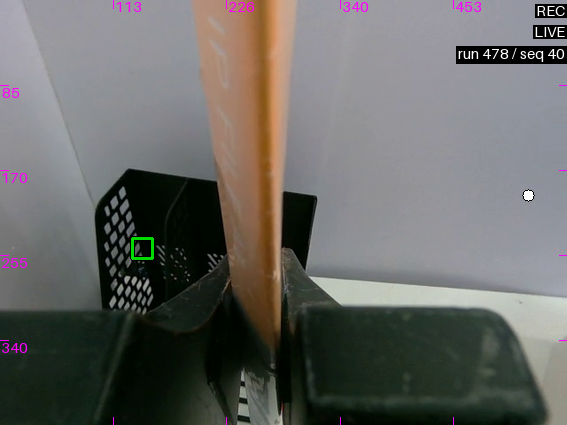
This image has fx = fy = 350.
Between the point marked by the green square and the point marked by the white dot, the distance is 0.62 meters.
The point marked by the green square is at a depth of 0.52 meters.
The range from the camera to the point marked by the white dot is 0.56 meters.
